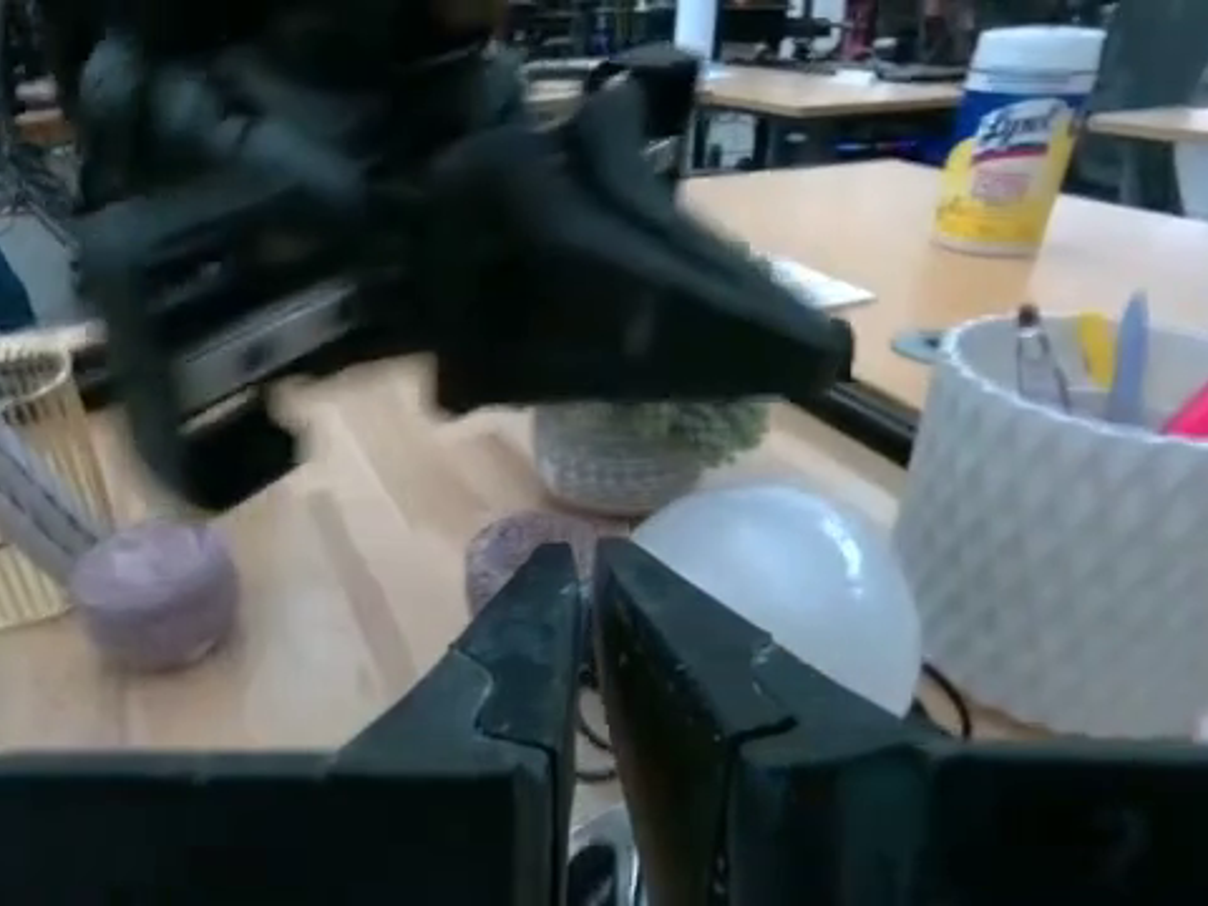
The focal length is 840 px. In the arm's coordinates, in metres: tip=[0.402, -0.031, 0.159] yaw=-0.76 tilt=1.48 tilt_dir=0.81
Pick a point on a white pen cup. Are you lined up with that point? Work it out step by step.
White pen cup: at (1113, 539)
Going straight down, the gripper lands: below the picture
Offset right in the picture ≈ 0.164 m
Offset up in the picture ≈ 0.117 m
Picture right, in the arm's axes = (cos(yaw), sin(yaw)) = (cos(-0.76), sin(-0.76)) = (0.725, -0.689)
Picture up, in the arm's axes = (-sin(yaw), cos(yaw)) = (0.689, 0.725)
Move = offset right × picture right + offset up × picture up = 0.164 × (0.725, -0.689) + 0.117 × (0.689, 0.725) = (0.200, -0.028) m
Target = tip + move = (0.402, -0.031) + (0.200, -0.028) = (0.602, -0.059) m
Length of the move = √(0.200² + (-0.028)²) = 0.202 m
Lined up (within 0.02 m)? 0.202 ≥ 0.02, so no
